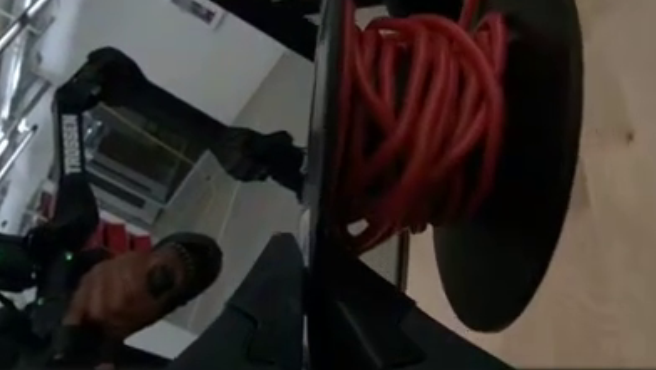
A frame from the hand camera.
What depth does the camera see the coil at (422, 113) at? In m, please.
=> 0.114 m
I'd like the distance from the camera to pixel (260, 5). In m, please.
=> 0.640 m
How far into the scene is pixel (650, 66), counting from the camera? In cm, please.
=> 42.5 cm
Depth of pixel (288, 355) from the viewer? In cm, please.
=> 6.2 cm
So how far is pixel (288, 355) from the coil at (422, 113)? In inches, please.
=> 2.6 in
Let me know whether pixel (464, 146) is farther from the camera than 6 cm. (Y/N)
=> Y
